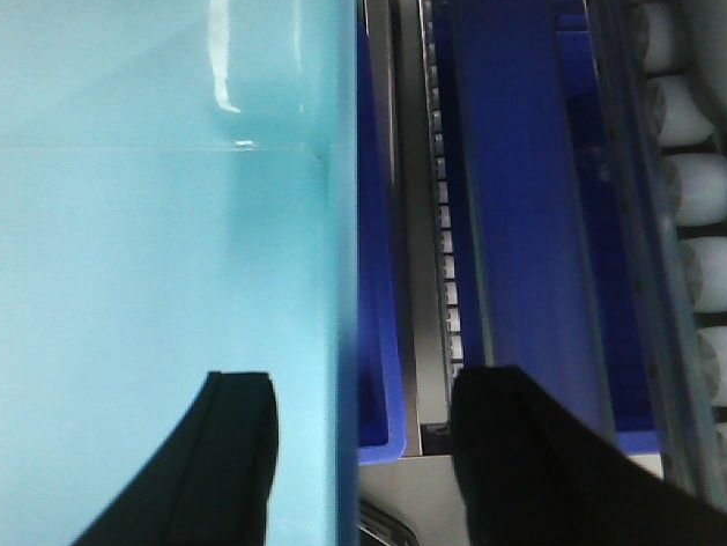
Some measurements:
What distance is there between the bin near (165, 226) and the point at (452, 418)? (Unit: cm) around 14.6 centimeters
camera-to-bin near (165, 226) minus camera-to-point at (452, 418)? (Unit: cm) around 10.8 centimeters
I need to know: is the point at (350, 445) over 20 centimeters from the camera? Yes or no? no
Distance of the point at (58, 263) from the lens? (Unit: cm) around 21.5 centimeters
